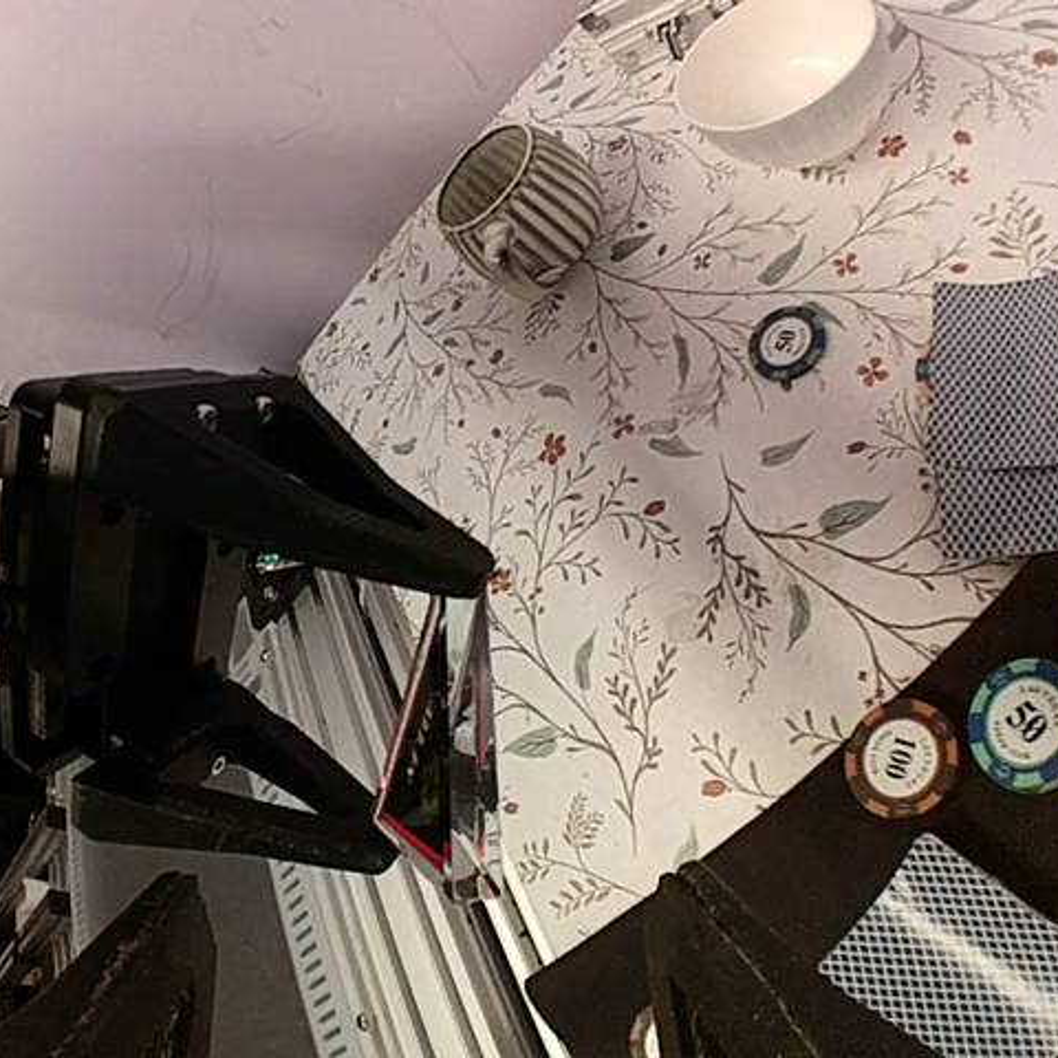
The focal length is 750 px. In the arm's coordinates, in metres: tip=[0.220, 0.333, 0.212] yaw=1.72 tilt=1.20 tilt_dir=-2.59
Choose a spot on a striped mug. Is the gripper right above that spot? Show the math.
Striped mug: at (521, 199)
Where the gripper would land: (842, 898)
Gap right in the image ≈ -0.041 m
Gap up in the image ≈ 0.364 m
Image right, in the arm's axes = (cos(yaw), sin(yaw)) = (cos(1.72), sin(1.72)) = (-0.149, 0.989)
Image up, in the arm's axes = (-sin(yaw), cos(yaw)) = (-0.989, -0.149)
Move = gap right × image right + gap up × image up = -0.041 × (-0.149, 0.989) + 0.364 × (-0.989, -0.149) = (-0.354, -0.095) m
Target = tip + move = (0.220, 0.333) + (-0.354, -0.095) = (-0.134, 0.238) m
Length of the move = √((-0.354)² + (-0.095)²) = 0.367 m
Lined up (within 0.02 m)? 0.367 ≥ 0.02, so no
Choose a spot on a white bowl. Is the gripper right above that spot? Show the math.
White bowl: at (781, 82)
Where the gripper would land: (842, 898)
Gap right in the image ≈ 0.118 m (as if seen from straight overhead; perspective puts the point's pixel left of the landing spot)
Gap up in the image ≈ 0.374 m
Image right, in the arm's axes = (cos(yaw), sin(yaw)) = (cos(1.72), sin(1.72)) = (-0.149, 0.989)
Image up, in the arm's axes = (-sin(yaw), cos(yaw)) = (-0.989, -0.149)
Move = gap right × image right + gap up × image up = 0.118 × (-0.149, 0.989) + 0.374 × (-0.989, -0.149) = (-0.387, 0.061) m
Target = tip + move = (0.220, 0.333) + (-0.387, 0.061) = (-0.167, 0.394) m
Length of the move = √((-0.387)² + 0.061²) = 0.392 m
Lined up (within 0.02 m)? 0.392 ≥ 0.02, so no
